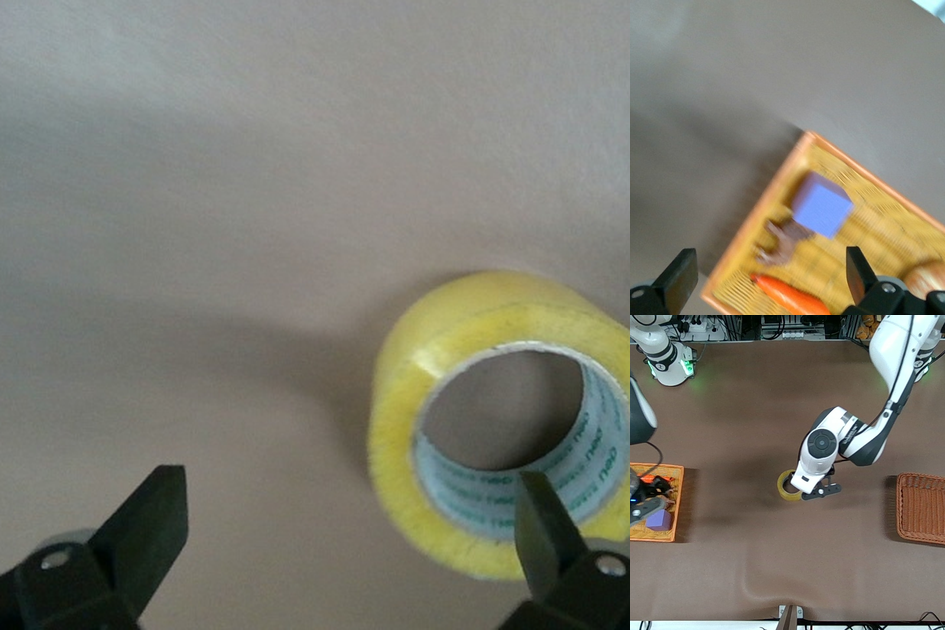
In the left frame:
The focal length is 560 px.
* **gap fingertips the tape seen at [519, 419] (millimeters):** 109
